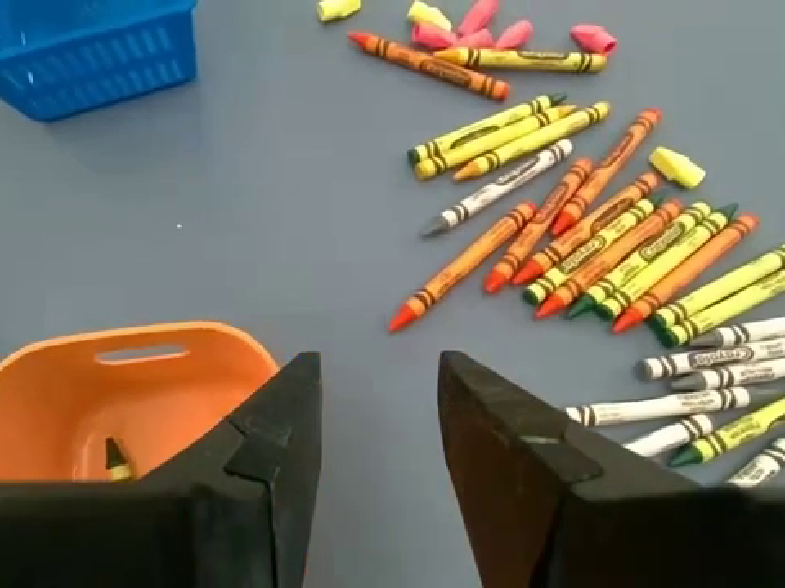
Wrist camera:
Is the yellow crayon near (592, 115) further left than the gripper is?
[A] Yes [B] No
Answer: B
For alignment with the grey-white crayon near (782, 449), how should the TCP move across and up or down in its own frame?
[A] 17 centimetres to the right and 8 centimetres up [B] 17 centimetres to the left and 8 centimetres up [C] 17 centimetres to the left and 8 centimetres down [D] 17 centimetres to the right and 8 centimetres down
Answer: D
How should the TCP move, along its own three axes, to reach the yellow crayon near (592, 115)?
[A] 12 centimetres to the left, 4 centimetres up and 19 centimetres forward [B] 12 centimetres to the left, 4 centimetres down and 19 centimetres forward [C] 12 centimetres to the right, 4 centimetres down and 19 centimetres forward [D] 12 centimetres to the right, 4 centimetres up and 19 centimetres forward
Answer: D
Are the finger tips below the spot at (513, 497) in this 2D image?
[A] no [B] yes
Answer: A
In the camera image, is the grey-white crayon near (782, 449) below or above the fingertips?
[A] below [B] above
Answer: A
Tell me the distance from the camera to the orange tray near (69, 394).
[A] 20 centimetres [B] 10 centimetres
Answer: A
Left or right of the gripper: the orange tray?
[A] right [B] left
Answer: B
